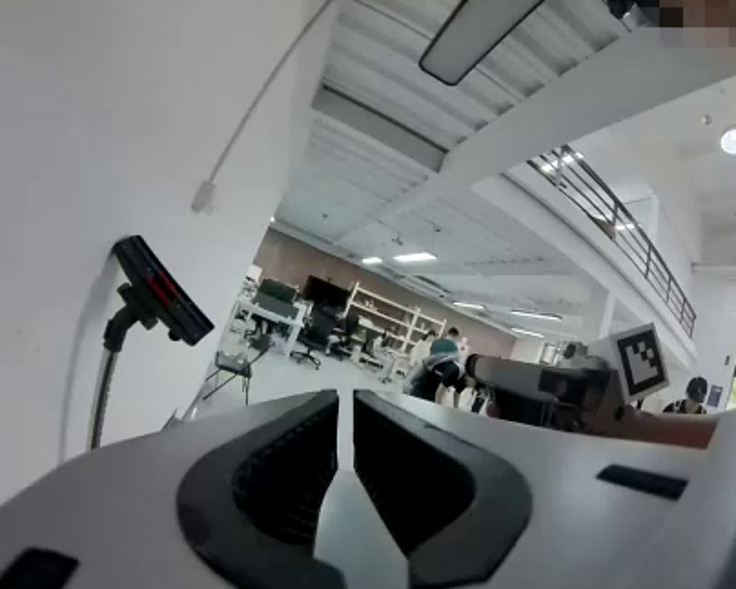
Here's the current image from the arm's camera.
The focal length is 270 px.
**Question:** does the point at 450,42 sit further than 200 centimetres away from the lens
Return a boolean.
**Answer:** false

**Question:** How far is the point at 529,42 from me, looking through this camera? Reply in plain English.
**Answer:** It's about 90.5 centimetres away.

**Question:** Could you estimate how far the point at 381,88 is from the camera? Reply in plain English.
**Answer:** Maybe 159.2 centimetres.

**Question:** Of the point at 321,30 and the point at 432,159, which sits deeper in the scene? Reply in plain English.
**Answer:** My answer is the point at 432,159.

